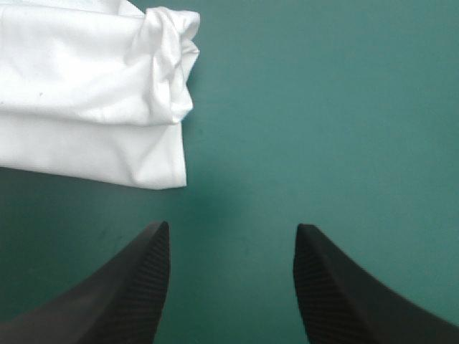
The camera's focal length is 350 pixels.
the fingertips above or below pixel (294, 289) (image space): above
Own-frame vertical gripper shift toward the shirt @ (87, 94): up
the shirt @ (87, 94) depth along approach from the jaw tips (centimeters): 13.7
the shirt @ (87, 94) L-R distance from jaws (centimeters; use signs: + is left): 9.8
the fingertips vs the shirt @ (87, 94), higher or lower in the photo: lower
